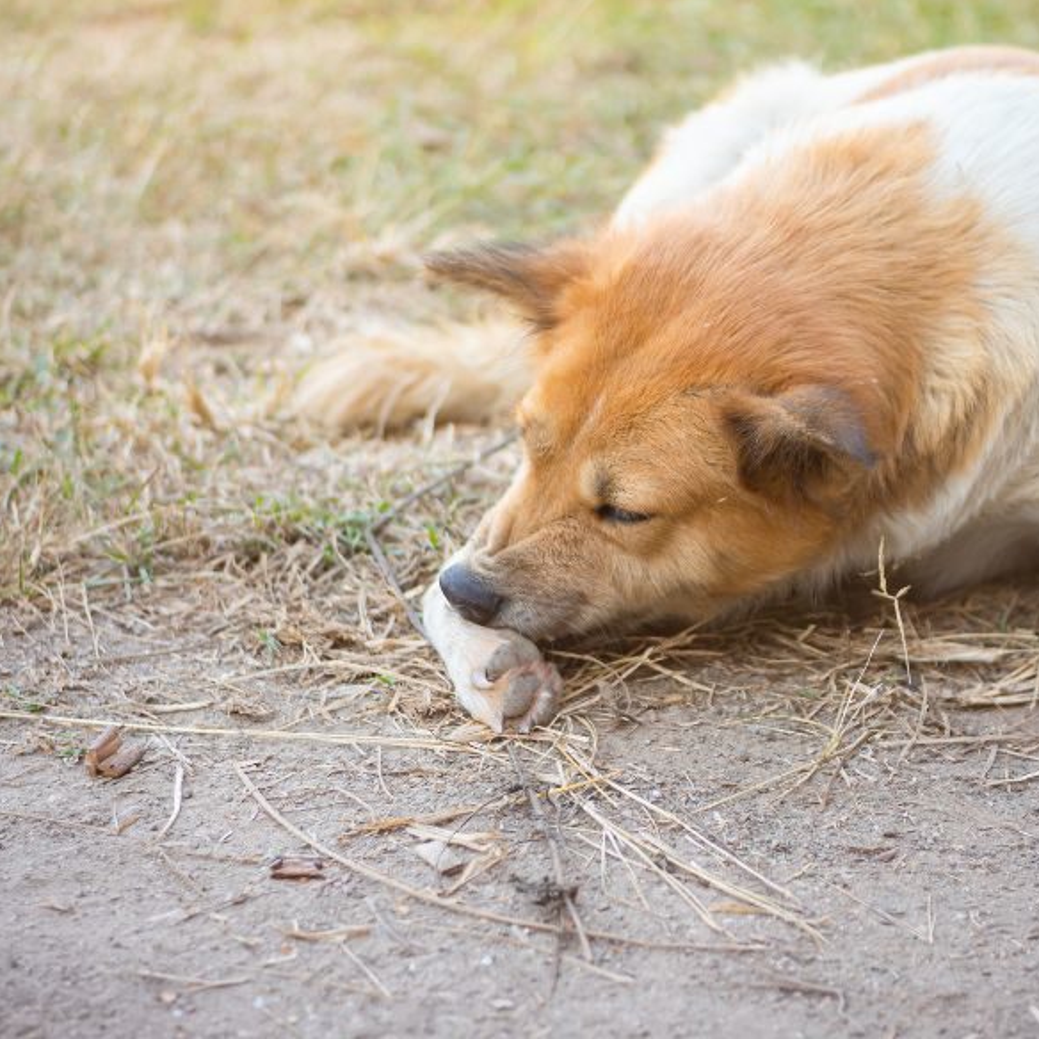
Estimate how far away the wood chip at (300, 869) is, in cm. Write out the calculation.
Edge pixels: (268, 869), (324, 869)
Physical span ≈ 10.1 cm
Span in the image = 324 - 268 = 56 px
Focal length ≈ 1440 px
Distance = focal length · physical span / span in the image = 1440 · 10.1 / 56 = 259.7 cm
